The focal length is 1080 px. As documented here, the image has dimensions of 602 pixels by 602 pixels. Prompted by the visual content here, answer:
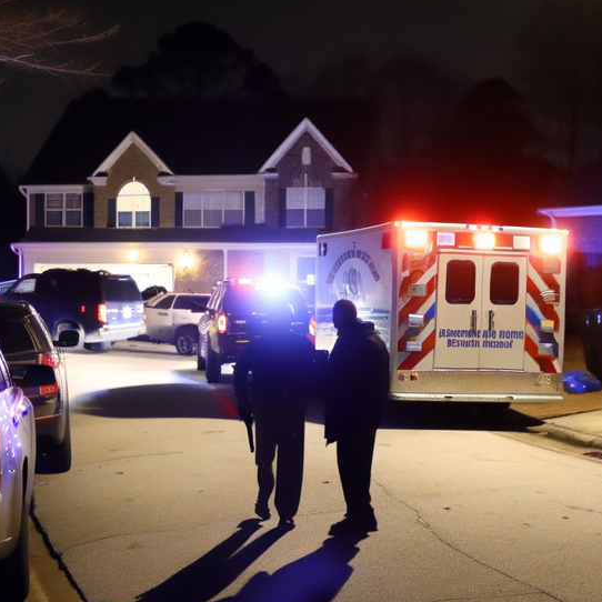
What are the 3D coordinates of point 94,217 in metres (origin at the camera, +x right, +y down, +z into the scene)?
(-8.65, -3.51, 45.17)

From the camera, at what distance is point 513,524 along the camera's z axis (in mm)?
8574

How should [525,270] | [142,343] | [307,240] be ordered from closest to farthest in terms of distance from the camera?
[525,270], [142,343], [307,240]

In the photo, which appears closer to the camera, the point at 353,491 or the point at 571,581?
the point at 571,581

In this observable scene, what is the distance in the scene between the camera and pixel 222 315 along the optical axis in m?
19.2

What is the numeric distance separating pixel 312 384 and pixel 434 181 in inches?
2042

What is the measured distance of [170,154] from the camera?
1798 inches

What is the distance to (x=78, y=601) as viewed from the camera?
6592 mm

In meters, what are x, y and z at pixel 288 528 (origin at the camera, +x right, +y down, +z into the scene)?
(-0.10, 1.78, 8.40)

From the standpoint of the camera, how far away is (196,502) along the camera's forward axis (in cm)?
939

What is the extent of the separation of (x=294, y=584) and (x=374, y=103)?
43.1 m

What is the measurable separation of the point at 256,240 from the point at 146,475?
110 ft

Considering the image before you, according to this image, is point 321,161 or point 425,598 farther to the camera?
point 321,161

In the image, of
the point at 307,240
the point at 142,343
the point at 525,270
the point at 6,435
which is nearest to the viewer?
the point at 6,435

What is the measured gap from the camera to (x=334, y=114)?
47545 millimetres

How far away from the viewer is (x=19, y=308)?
11174mm

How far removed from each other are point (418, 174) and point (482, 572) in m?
54.2

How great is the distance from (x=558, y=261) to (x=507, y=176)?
44804 mm

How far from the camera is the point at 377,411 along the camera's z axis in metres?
8.30

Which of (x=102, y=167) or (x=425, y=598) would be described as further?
(x=102, y=167)

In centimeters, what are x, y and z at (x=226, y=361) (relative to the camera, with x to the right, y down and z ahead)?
(-137, 110, 1961)

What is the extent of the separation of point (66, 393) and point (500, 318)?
240 inches

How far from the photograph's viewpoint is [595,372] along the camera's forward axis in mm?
18634
